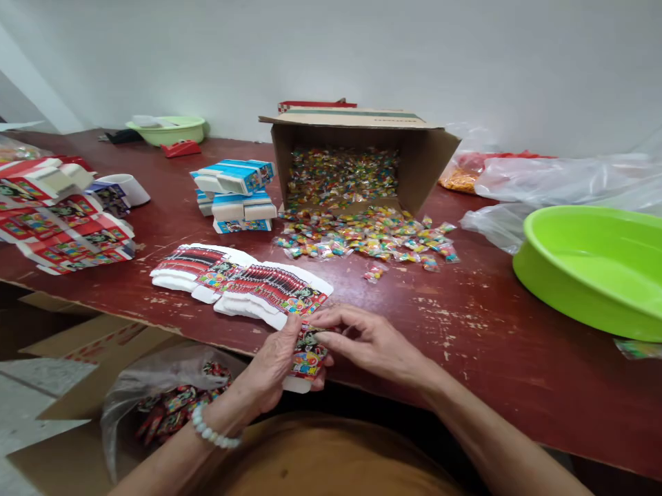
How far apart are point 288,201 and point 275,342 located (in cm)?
53.5

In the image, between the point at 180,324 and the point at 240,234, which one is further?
the point at 240,234

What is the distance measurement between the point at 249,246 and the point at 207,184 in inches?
7.90

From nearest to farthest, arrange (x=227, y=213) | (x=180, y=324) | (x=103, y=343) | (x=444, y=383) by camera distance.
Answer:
1. (x=444, y=383)
2. (x=180, y=324)
3. (x=227, y=213)
4. (x=103, y=343)

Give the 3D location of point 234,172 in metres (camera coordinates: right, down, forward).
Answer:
(-0.206, -0.211, 0.453)

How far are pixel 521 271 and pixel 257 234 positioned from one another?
0.596m

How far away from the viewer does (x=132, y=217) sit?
0.607m

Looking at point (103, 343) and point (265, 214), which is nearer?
point (265, 214)

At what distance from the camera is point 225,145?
3.760 feet

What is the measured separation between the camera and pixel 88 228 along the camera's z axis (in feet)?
1.254

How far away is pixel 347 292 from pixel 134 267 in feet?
1.522

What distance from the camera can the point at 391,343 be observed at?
22.9 cm

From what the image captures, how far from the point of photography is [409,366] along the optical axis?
0.703ft

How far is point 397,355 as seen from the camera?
0.720 ft

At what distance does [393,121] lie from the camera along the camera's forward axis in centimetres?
52.3

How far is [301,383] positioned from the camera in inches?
10.56

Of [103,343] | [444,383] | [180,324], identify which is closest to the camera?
[444,383]

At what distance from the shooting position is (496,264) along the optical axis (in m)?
0.504

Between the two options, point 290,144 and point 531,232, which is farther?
point 290,144

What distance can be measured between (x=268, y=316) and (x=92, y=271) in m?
0.443

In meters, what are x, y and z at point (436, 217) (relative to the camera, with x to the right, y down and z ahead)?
(0.315, -0.120, 0.662)

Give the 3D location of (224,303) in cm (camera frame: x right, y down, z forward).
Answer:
(-18.2, 12.6, 36.7)

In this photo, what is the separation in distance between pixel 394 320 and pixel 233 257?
0.349 meters
